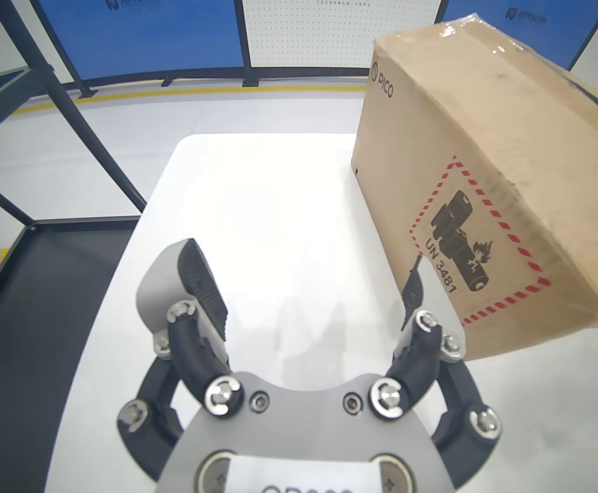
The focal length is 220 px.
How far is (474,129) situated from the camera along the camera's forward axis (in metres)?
0.132

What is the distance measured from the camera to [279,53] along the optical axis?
170.7 centimetres

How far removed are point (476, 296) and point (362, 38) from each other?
7.403ft

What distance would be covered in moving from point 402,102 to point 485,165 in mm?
112

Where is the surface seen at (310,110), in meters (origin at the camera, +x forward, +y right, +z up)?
(1.634, 0.041, 1.009)

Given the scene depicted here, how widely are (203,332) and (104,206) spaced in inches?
56.11

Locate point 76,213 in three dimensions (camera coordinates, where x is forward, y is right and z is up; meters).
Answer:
(1.055, -1.148, 0.165)

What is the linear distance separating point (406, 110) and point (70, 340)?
0.662m

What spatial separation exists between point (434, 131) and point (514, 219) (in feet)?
0.286

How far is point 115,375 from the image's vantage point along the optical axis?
0.198 m

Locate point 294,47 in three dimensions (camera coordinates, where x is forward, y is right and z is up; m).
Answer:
(1.676, -0.091, 1.560)

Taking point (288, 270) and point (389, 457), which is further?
point (288, 270)

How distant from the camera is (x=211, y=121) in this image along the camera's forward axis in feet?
5.030

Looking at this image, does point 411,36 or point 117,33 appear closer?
point 411,36

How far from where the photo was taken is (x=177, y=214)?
306 mm

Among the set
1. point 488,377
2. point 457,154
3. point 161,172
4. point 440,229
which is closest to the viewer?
point 457,154

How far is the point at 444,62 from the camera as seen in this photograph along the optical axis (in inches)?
7.04

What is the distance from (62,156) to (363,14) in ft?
7.465

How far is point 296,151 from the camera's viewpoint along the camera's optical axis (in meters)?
0.383

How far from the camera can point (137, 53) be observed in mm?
1588

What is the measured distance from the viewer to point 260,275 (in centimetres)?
25.8

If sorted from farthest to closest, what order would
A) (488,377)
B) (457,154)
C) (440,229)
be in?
(488,377), (440,229), (457,154)

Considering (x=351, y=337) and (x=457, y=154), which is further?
(x=351, y=337)
